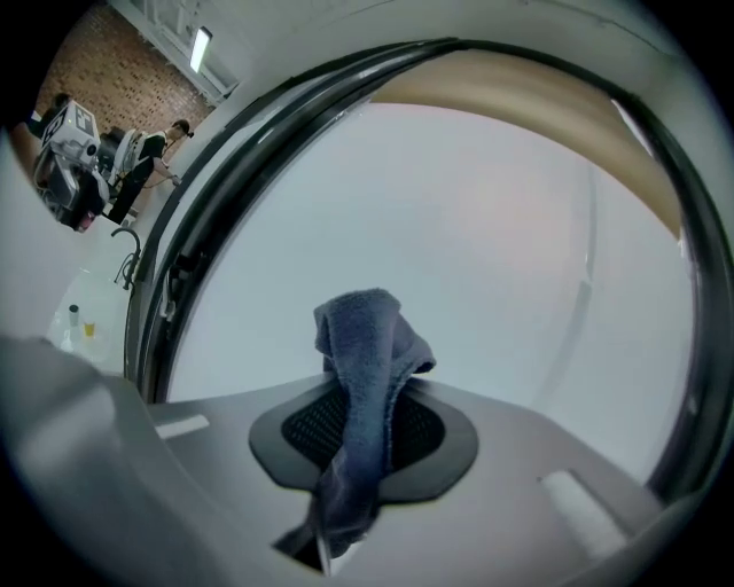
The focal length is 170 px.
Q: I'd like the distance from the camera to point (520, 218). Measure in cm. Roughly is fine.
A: Around 12 cm.
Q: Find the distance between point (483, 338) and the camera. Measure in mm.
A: Around 111 mm.
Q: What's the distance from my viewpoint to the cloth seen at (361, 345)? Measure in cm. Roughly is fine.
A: Around 8 cm.
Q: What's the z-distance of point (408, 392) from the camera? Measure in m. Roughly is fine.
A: Around 0.08 m.
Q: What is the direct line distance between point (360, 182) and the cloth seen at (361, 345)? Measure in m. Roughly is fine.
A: Around 0.19 m.
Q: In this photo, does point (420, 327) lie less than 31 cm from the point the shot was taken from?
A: Yes.
